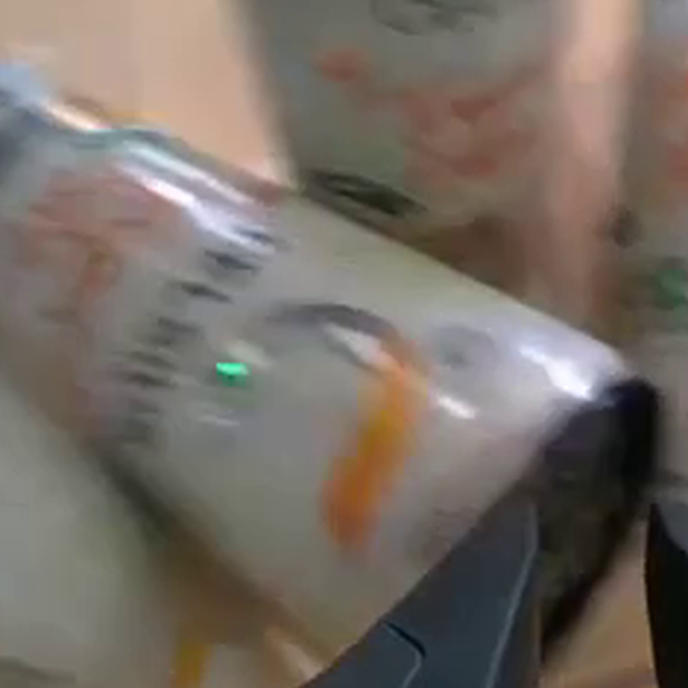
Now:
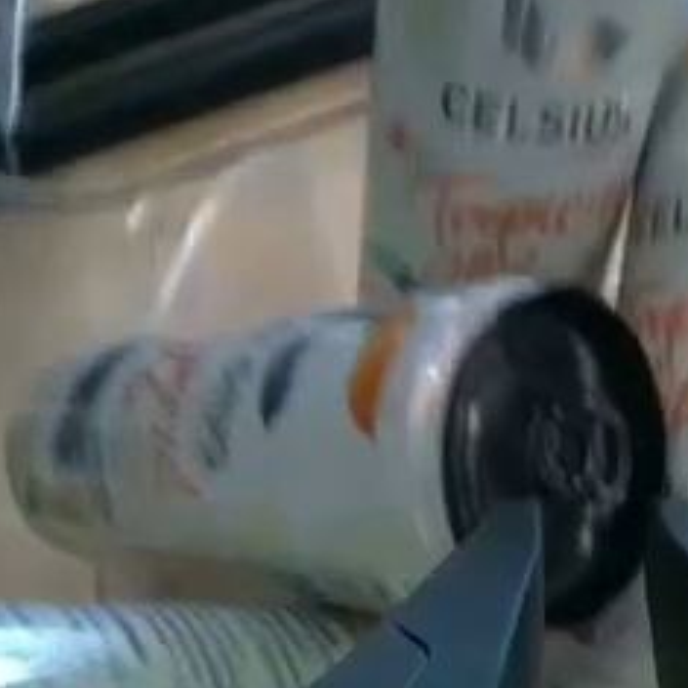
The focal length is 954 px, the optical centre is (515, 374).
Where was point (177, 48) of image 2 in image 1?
out of view
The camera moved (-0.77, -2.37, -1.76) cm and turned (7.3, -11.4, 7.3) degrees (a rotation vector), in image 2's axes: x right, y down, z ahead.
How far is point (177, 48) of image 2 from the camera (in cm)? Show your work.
Match in image 1: out of view, so can't triangulate
Estimated depth ≈ 37.8 cm
